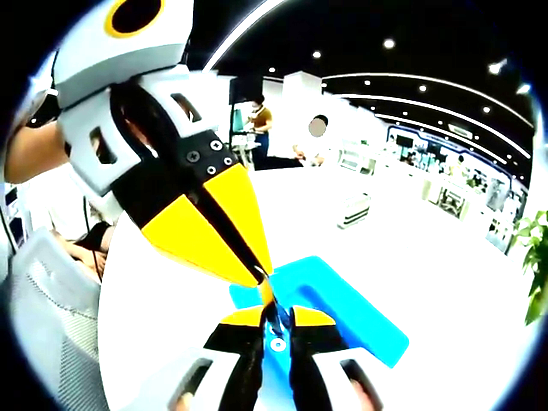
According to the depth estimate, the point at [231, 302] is 0.22 meters from the camera.
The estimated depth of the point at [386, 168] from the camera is 2.27 meters.
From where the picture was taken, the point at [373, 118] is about 5.09 meters away.
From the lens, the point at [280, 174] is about 0.80 meters away.
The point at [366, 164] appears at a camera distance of 2.72 meters.
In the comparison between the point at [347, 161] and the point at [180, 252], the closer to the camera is the point at [180, 252].
